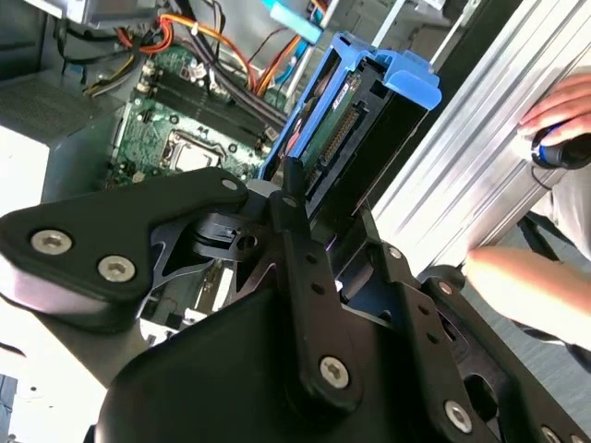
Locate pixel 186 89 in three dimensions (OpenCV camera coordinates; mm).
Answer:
(-119, -144, 401)

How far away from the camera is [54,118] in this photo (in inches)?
13.06

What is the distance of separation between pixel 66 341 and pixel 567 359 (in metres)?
2.478

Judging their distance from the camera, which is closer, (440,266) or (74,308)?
(74,308)

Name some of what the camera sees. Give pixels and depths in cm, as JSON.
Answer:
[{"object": "disk", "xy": [346, 119], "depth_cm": 13.3}]

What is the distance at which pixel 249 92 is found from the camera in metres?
0.346

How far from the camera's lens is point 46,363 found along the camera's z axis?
66 mm

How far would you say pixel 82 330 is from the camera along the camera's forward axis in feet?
0.216

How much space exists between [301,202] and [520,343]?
7.184ft

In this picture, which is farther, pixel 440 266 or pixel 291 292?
pixel 440 266

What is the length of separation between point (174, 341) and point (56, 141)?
1.028 feet

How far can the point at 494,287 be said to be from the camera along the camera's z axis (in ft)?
1.500

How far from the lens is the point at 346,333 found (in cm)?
7.5

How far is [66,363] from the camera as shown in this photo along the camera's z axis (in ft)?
0.207

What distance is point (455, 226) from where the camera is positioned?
0.508 metres

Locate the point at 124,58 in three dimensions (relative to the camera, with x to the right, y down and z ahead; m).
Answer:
(-0.184, -0.174, 0.391)

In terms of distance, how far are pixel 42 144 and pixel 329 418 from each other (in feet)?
1.082

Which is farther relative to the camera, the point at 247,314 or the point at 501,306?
the point at 501,306
